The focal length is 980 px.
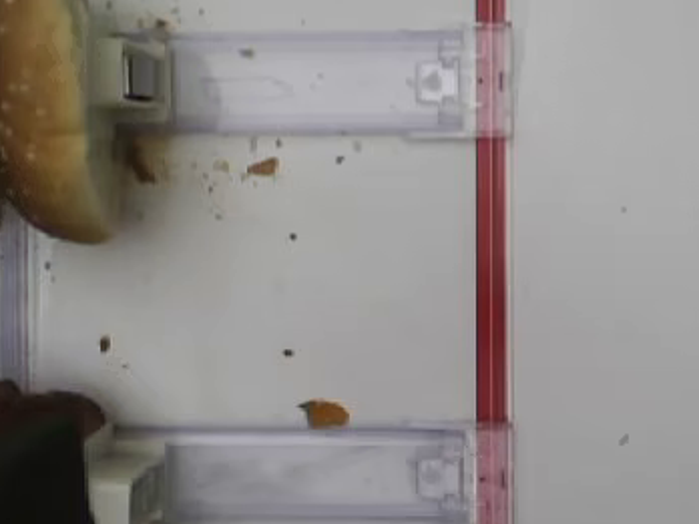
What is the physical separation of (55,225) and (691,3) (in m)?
0.213

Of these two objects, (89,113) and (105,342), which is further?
(105,342)

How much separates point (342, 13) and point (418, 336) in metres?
0.113

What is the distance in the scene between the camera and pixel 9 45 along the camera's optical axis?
0.861 feet

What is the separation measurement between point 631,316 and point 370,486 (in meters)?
0.106

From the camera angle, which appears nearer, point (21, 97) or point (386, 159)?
point (21, 97)

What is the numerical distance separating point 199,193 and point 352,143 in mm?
55

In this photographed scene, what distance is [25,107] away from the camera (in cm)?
26.3

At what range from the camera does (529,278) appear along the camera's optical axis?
1.078 ft

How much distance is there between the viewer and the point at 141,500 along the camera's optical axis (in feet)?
1.041

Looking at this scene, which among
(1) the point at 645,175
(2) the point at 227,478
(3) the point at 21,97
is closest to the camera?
(3) the point at 21,97

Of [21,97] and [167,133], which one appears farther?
[167,133]

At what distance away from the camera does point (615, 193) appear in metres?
0.323

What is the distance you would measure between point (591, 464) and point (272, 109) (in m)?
0.162

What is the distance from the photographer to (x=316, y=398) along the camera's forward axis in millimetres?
340

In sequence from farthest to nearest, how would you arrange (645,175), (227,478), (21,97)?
(227,478) → (645,175) → (21,97)

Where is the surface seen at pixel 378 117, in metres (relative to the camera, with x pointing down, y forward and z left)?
(-0.049, 0.331, -0.010)

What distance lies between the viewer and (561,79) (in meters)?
0.323

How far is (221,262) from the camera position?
1.120ft

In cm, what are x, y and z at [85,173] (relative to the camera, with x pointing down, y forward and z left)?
(-2.4, 27.2, 7.1)

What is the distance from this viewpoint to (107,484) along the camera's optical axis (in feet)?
1.002

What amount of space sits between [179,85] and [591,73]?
14.0cm

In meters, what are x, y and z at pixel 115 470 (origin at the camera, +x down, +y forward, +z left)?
(0.065, 0.318, 0.073)
